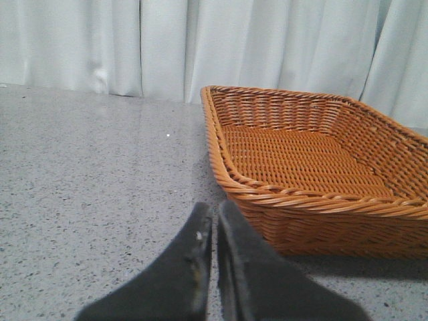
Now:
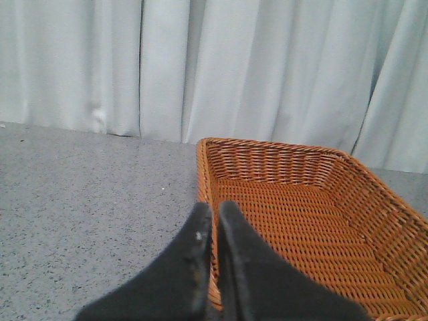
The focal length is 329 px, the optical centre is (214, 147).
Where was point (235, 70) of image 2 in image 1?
[237, 23]
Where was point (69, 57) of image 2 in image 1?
[68, 14]
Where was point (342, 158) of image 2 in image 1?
[347, 103]
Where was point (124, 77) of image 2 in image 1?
[125, 33]
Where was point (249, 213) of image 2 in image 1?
[255, 152]
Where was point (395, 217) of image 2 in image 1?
[405, 145]
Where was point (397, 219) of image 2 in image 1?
[407, 147]
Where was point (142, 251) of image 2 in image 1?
[151, 181]
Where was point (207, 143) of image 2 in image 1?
[211, 90]
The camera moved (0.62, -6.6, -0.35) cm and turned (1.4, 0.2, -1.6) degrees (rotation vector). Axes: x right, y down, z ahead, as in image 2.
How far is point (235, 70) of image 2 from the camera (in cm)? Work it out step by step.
Match in image 1: (237, 23)
Lens distortion: small
Corrected for the turn = (237, 23) rotated by (-1.4, -0.2, 1.6) degrees = (239, 33)
Parallax in y = 33 − 70 = -37 px
Pixels from centre = 33 − 147 = -114 px
Depth = (focal length × move down − pixels from centre × move ahead) ÷ parallax = (329 × (-6.6) − (-114) × (-0.35)) ÷ (-37) = (-2171.4 − 39.9) ÷ (-37) = -2211.3 ÷ (-37) = 59.8 cm
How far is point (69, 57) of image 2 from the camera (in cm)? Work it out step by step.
Match in image 1: (68, 14)
Lens distortion: small
Corrected for the turn = (68, 14) rotated by (-1.4, -0.2, 1.6) degrees = (72, 19)
Parallax in y = 19 − 57 = -38 px
Pixels from centre = 19 − 147 = -128 px
Depth = (focal length × move down − pixels from centre × move ahead) ÷ parallax = (329 × (-6.6) − (-128) × (-0.35)) ÷ (-38) = (-2171.4 − 44.8) ÷ (-38) = -2216.2 ÷ (-38) = 58.3 cm
